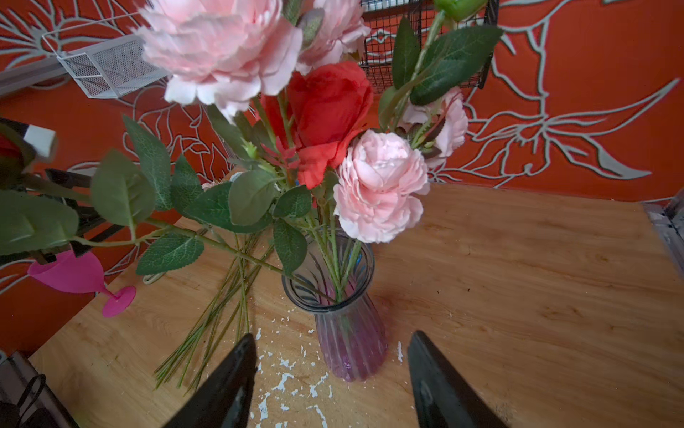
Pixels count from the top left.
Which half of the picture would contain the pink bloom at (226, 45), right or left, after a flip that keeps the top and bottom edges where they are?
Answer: right
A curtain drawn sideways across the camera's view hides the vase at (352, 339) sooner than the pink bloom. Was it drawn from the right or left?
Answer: right
